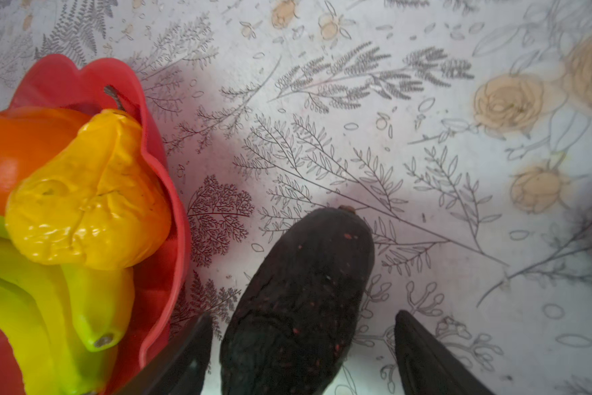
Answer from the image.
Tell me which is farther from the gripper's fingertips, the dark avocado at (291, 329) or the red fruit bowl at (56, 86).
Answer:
the red fruit bowl
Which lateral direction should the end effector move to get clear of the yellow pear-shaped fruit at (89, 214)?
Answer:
right
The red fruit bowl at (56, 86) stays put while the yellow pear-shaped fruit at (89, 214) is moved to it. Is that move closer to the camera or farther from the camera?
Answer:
farther
